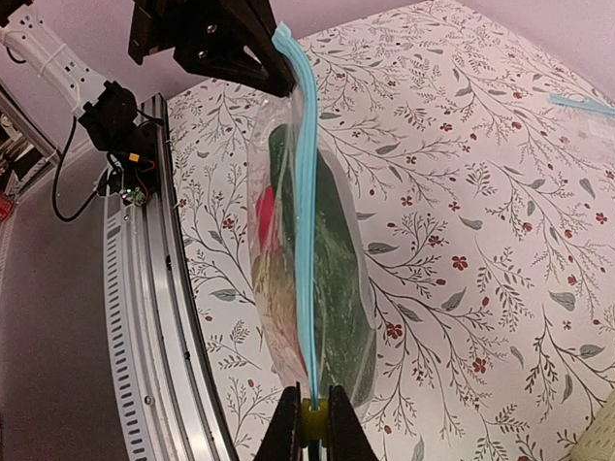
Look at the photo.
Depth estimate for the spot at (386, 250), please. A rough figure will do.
336 mm
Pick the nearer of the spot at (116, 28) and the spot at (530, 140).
the spot at (530, 140)
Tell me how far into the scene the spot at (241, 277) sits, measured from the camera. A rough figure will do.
361 mm
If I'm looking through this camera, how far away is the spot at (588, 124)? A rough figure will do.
349 mm
